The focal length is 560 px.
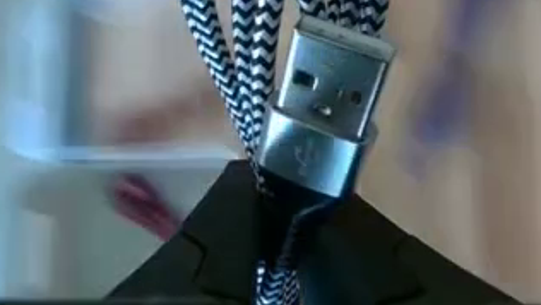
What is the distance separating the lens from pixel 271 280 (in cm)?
10.3

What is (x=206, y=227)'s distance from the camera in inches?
3.07

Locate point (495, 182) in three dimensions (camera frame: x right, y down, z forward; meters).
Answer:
(0.148, 0.019, 0.380)

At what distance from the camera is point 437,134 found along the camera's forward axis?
39.4 centimetres

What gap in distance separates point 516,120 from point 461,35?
0.069m

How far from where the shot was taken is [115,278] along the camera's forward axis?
460 millimetres

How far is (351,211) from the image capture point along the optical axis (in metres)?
0.085

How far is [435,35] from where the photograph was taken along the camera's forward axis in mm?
400

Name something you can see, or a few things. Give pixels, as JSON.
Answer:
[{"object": "black-and-white braided USB cable", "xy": [329, 84]}]

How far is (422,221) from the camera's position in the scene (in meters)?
0.394

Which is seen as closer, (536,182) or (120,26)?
(536,182)

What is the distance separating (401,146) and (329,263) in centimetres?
33.5

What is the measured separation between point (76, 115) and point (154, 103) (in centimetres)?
7.1

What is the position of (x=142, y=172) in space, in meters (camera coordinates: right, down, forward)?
(-0.105, 0.016, 0.449)

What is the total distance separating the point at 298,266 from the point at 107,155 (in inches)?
13.78

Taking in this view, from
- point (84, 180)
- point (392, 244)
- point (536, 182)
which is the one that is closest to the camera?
point (392, 244)

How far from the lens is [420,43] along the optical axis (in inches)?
15.88

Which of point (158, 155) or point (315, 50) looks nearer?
point (315, 50)
